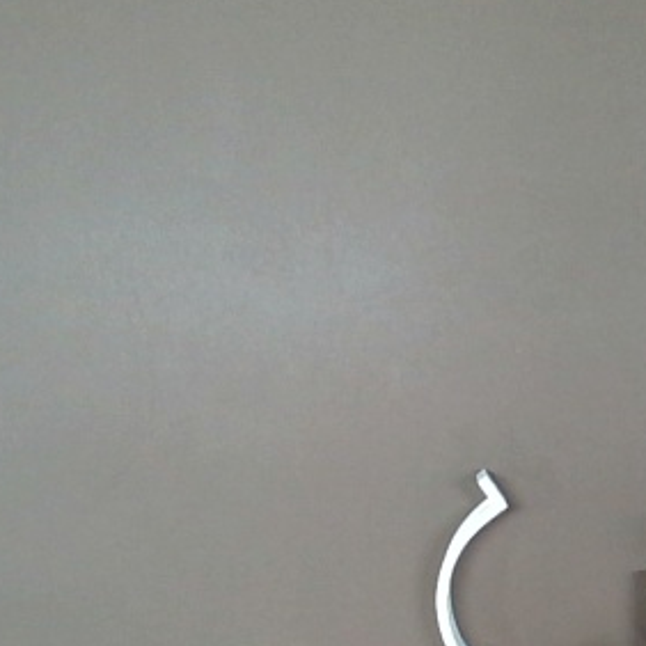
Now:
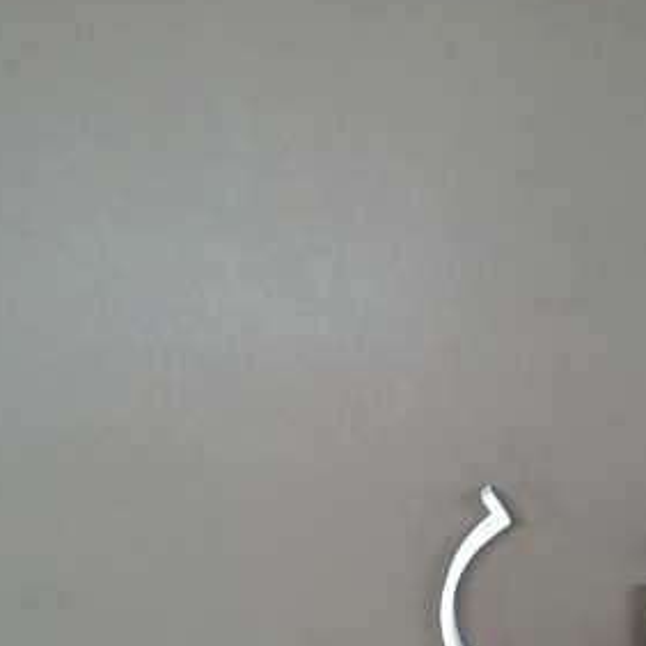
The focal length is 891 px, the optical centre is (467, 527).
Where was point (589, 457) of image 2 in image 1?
[588, 438]
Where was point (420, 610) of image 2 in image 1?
[416, 598]
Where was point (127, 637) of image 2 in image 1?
[116, 629]
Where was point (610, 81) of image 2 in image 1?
[606, 48]
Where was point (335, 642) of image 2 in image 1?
[329, 632]
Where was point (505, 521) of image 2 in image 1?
[501, 504]
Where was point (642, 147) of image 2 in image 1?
[640, 117]
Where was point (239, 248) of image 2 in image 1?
[225, 227]
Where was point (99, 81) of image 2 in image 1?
[79, 55]
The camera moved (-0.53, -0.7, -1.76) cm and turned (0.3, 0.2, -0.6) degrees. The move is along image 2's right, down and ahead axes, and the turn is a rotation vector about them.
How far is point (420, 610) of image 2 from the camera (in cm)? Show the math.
Same point in image 1: (416, 598)
Lens distortion: small
With the camera's turn undone = (416, 598) rotated by (-0.3, -0.2, 0.6) degrees = (412, 602)
Shift in x = 412 - 420 = -8 px, too small to triangulate
Depth by eye ≈ 63.9 cm
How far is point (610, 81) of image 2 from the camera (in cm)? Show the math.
Same point in image 1: (606, 48)
Lens distortion: small
With the camera's turn undone = (606, 48) rotated by (-0.3, -0.2, 0.6) degrees = (607, 56)
Shift in y = 56 - 81 = -25 px
Pixels from centre = 56 - 527 = -471 px
Depth = (focal length * move down - pixels from centre * move ahead) / shift = (891 * (-0.7) - (-471) * (-1.76)) / (-25) = (-623.7 - 828.96) / (-25) = -1452.66 / (-25) = 58.1 cm
